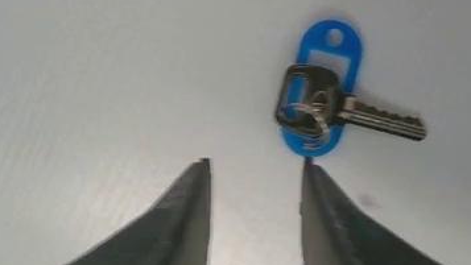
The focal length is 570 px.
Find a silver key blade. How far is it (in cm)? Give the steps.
Pixel: (359, 114)
Endpoints: (341, 107), (424, 128)
Apparent size = √((424 − 341)² + (128 − 107)²) = 86 px
True size ≈ 3.0 cm
Distance = focal length × true size ÷ apparent size = 570 × 3.0 ÷ 86 = 19.9 cm
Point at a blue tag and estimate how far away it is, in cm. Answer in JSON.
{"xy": [331, 40], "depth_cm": 20.0}
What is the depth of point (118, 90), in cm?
21.3
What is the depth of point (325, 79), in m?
0.198
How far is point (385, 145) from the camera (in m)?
0.203
